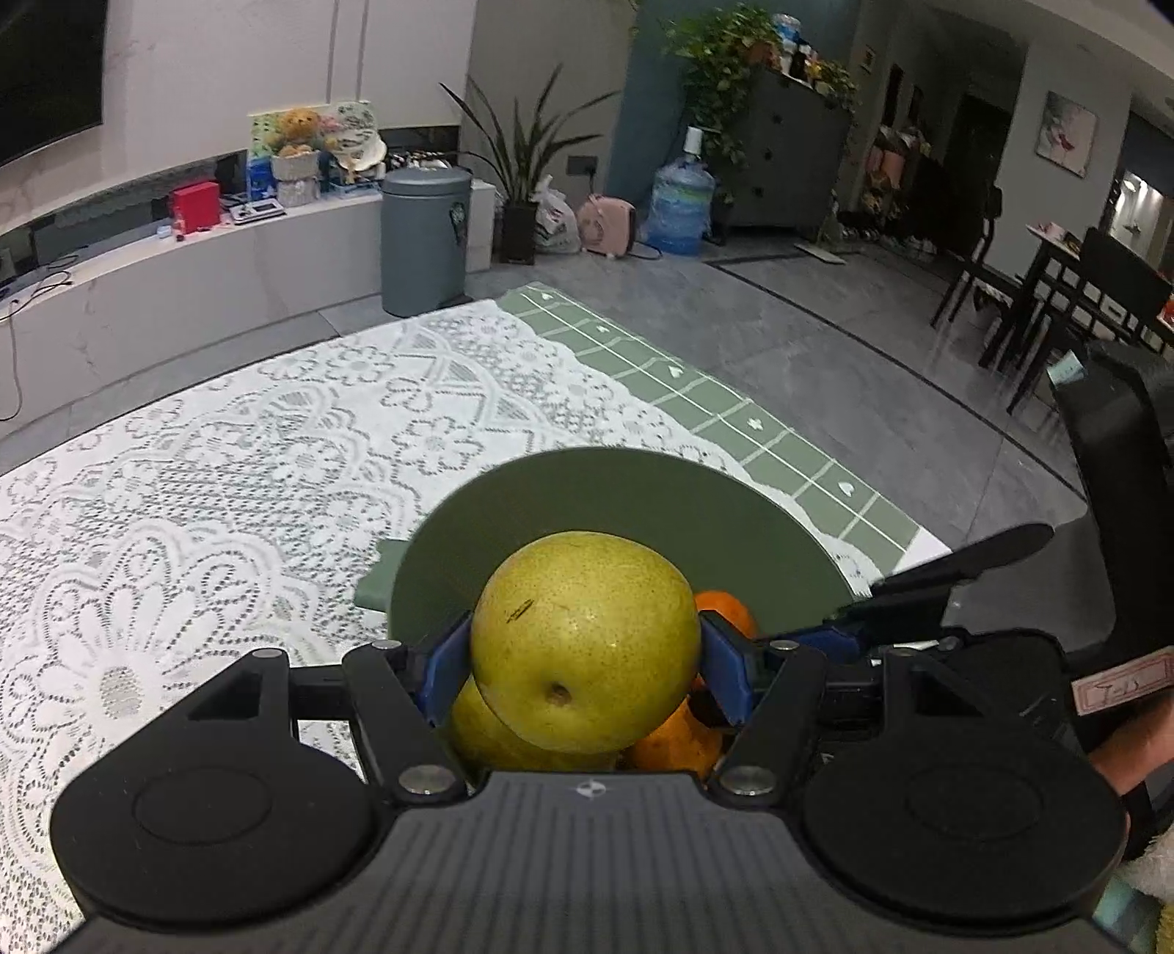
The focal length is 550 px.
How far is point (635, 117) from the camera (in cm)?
197.6
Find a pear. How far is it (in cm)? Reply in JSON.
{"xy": [584, 647], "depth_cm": 11.4}
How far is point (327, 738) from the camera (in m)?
0.21
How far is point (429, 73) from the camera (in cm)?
133.8
